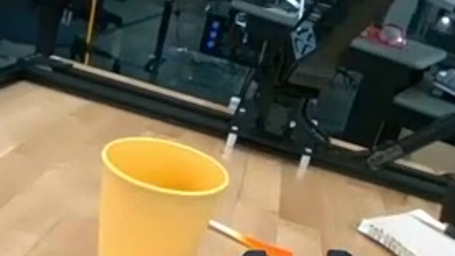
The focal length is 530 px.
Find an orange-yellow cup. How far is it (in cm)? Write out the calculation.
Location: (147, 235)
Endpoints: (99, 227), (202, 232)
Size in pixels = √((202 - 99)² + (232 - 227)²) = 103 px
True size ≈ 6.9 cm
Depth = focal length × true size / size in pixels = 530 × 6.9 / 103 = 35.5 cm
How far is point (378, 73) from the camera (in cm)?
126.9
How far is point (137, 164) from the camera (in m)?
0.364
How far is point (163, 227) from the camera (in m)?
0.333
